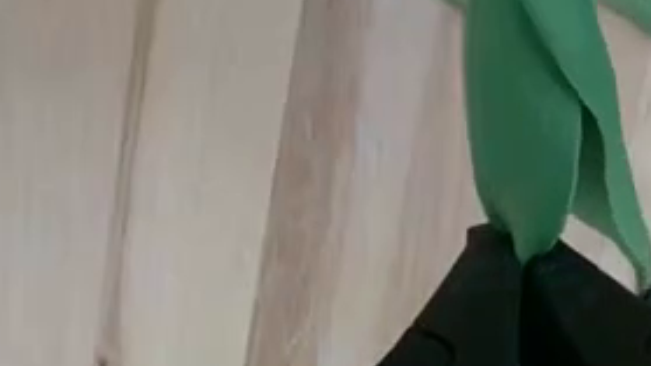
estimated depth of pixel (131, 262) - 24.1 cm
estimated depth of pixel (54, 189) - 22.8 cm
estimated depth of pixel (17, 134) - 22.1 cm
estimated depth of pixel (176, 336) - 25.3 cm
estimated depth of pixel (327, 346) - 27.0 cm
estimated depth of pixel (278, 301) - 26.0 cm
